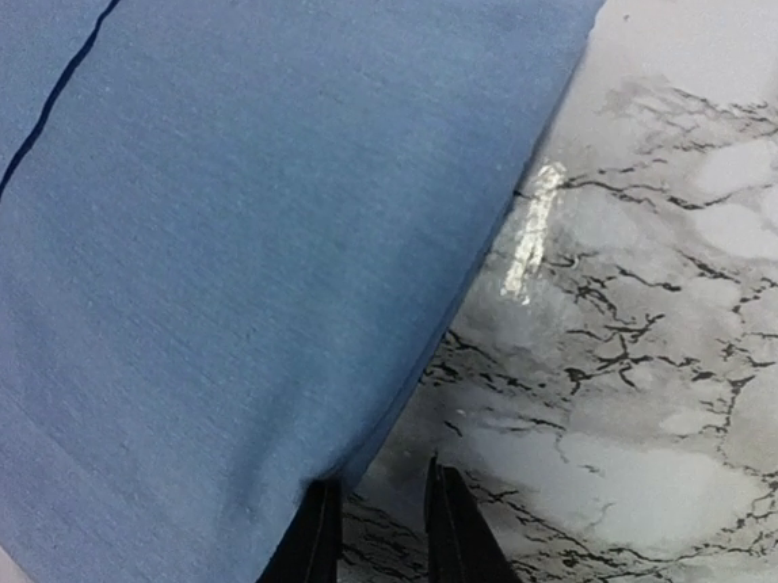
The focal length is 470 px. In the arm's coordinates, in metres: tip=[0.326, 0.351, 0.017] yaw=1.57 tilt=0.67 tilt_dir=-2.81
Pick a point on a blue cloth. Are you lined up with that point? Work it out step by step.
Blue cloth: at (233, 237)
Spot straight below the gripper: (379, 493)
Offset right in the picture ≈ -0.036 m
Offset up in the picture ≈ 0.061 m
Picture right, in the arm's axes = (cos(yaw), sin(yaw)) = (cos(1.57), sin(1.57)) = (0.001, 1.000)
Picture up, in the arm's axes = (-sin(yaw), cos(yaw)) = (-1.000, 0.001)
Move = offset right * picture right + offset up * picture up = -0.036 * (0.001, 1.000) + 0.061 * (-1.000, 0.001) = (-0.061, -0.036) m
Goal = tip + move = (0.326, 0.351) + (-0.061, -0.036) = (0.265, 0.315) m
Length of the move = sqrt((-0.061)^2 + (-0.036)^2) = 0.071 m
Lined up (within 0.02 m)? 0.071 >= 0.02, so no
